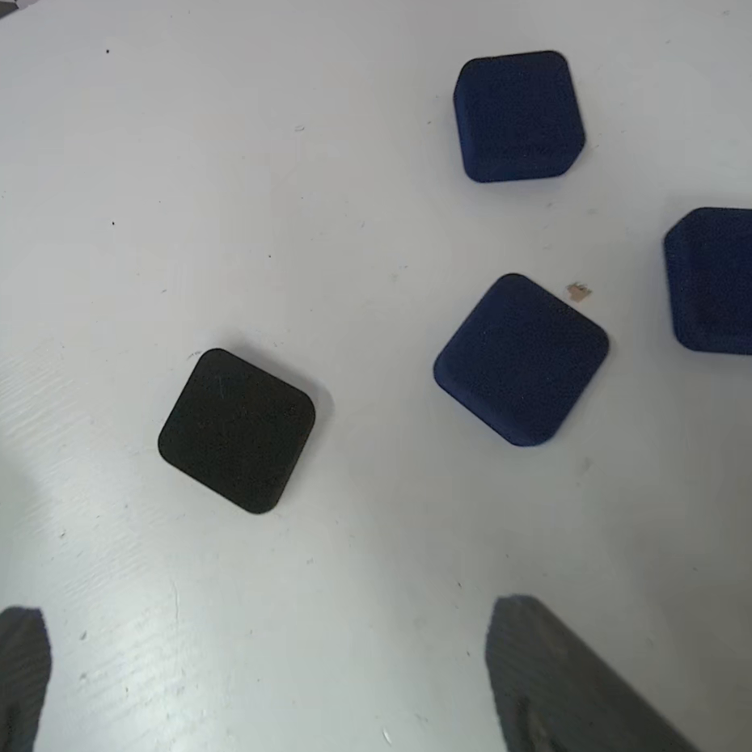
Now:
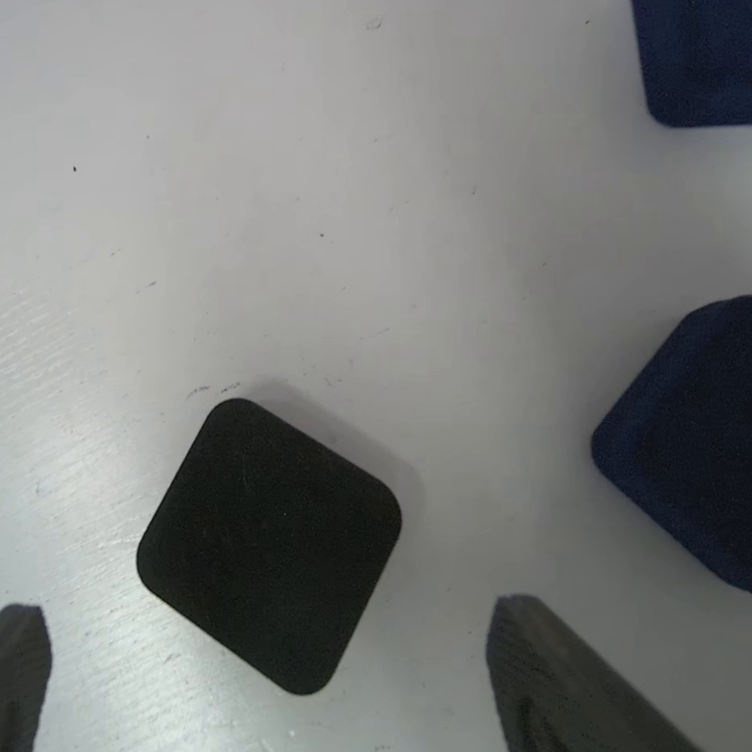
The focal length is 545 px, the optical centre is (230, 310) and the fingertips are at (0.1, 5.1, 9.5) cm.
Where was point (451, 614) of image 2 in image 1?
[352, 473]
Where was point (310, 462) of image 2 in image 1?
[260, 380]
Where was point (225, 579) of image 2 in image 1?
[211, 453]
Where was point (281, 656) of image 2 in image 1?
[245, 493]
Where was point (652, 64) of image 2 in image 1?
[464, 145]
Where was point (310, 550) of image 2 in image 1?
[262, 431]
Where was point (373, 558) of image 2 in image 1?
[300, 433]
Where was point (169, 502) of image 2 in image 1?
[177, 409]
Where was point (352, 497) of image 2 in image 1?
[286, 400]
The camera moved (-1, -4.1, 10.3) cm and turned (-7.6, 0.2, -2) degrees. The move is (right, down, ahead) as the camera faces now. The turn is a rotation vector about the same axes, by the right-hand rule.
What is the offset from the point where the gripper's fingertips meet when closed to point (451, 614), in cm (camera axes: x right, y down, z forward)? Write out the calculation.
Same point in image 1: (352, 473)
Lens distortion: small
With the camera's turn undone = (352, 473) rotated by (7.6, -0.2, 2) degrees = (342, 401)
Parallax in y = 401 − 614 = -213 px
Pixels from centre = 401 − 310 = 91 px
Depth = (focal length × move down − pixels from centre × move ahead) / parallax = (545 × (-4.1) − 91 × 10.3) / (-213) = (-2234.5 − 937.3) / (-213) = -3171.8 / (-213) = 14.9 cm
Right of the camera ≈ 6.0 cm
Down from the camera ≈ 7.7 cm
Offset = (right, down, depth) − fingertips = (6.0, 7.7, 14.9) − (0.1, 5.1, 9.5) = (5.9, 2.6, 5.4) cm
Would the fingertips close on that exact spot? no
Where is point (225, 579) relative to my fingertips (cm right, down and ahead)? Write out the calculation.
Same point in image 1: (211, 453)
Lens distortion: small
With the camera's turn undone = (211, 453) rotated by (7.6, -0.2, 2) degrees = (206, 377)
Parallax in y = 377 − 579 = -202 px
Pixels from centre = 377 − 310 = 67 px
Depth = (focal length × move down − pixels from centre × move ahead) / parallax = (545 × (-4.1) − 67 × 10.3) / (-202) = (-2234.5 − 690.1) / (-202) = -2924.6 / (-202) = 14.5 cm
Right of the camera ≈ -0.2 cm
Down from the camera ≈ 6.7 cm
Offset = (right, down, depth) − fingertips = (-0.2, 6.7, 14.5) − (0.1, 5.1, 9.5) = (-0.3, 1.6, 5.0) cm
Would the fingertips close on that exact spot? no
